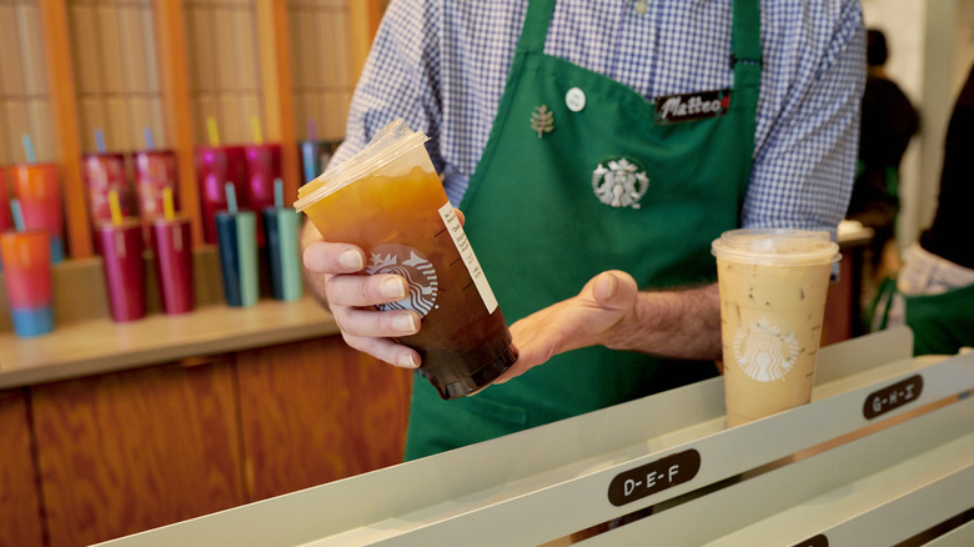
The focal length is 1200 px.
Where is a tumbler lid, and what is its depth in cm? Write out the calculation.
Position in the image: (364, 162)
Opposite edges: (295, 202), (421, 131)
Apparent size = √((421 - 295)² + (202 - 131)²) = 145 px
Real size ≈ 11.4 cm
Distance from the camera = focal length × real size / apparent size = 1200 × 11.4 / 145 = 94.3 cm
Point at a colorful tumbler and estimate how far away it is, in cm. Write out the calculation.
Position in the image: (237, 252)
Opposite edges: (231, 184), (244, 306)
Apparent size = √((244 - 231)² + (306 - 184)²) = 123 px
Real size ≈ 20.5 cm
Distance from the camera = focal length × real size / apparent size = 1200 × 20.5 / 123 = 200.0 cm
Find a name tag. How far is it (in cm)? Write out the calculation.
Position in the image: (692, 106)
Opposite edges: (656, 113), (729, 100)
Apparent size = √((729 - 656)² + (113 - 100)²) = 74 px
Real size ≈ 8.0 cm
Distance from the camera = focal length × real size / apparent size = 1200 × 8.0 / 74 = 129.7 cm
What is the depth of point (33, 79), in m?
1.967
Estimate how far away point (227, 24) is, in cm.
212.7
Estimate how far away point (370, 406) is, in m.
2.021
